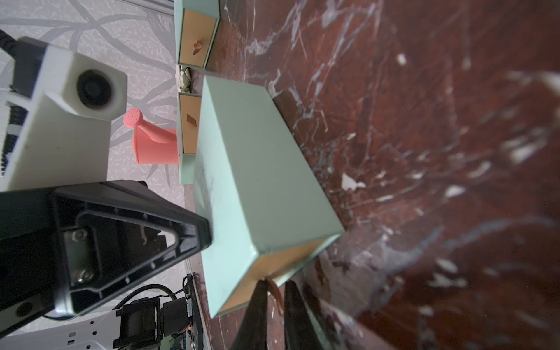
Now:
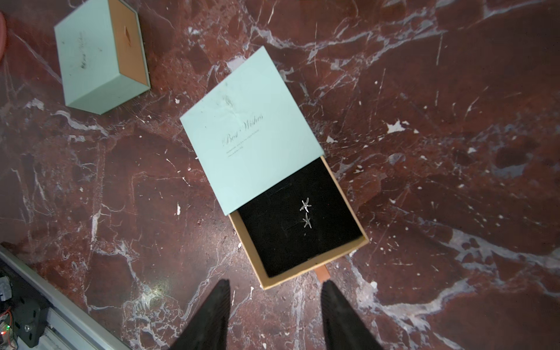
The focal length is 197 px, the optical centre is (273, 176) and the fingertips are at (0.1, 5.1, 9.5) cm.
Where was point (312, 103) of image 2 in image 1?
[308, 114]
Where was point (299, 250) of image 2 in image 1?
out of view
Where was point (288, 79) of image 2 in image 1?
[276, 91]
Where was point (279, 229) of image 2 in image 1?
out of view
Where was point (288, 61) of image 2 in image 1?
[274, 63]
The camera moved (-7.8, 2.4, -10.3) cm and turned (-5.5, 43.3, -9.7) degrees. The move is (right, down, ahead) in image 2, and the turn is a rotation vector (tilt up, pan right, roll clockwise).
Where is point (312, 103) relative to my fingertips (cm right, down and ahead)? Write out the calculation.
In image 1: (308, 114)
Lens distortion: small
Corrected for the turn = (308, 114) rotated by (5.5, -43.3, 9.7) degrees = (158, 74)
Shift in x = 158 - 312 = -154 px
Pixels from centre = 158 - 273 = -115 px
Depth = (focal length × move right - pixels from centre × move ahead) / shift = (197 × (-7.8) - (-115) × (-10.3)) / (-154) = (-1536.6 - 1184.5) / (-154) = -2721.1 / (-154) = 17.7 cm
Right of the camera ≈ 3.5 cm
Down from the camera ≈ -6.0 cm
Offset = (right, down, depth) - fingertips = (3.5, -6.0, 17.7) - (0.1, 5.1, 9.5) = (3.4, -11.1, 8.2) cm
Between the fingers? no
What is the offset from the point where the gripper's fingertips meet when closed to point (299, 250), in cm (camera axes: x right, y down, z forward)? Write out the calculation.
In image 1: out of view, so can't triangulate
Depth by eye ≈ 16.0 cm
Right of the camera ≈ 2.1 cm
Down from the camera ≈ 5.6 cm
Offset = (right, down, depth) - fingertips = (2.1, 5.6, 16.0) - (0.1, 5.1, 9.5) = (2.0, 0.5, 6.5) cm
Between the fingers? no
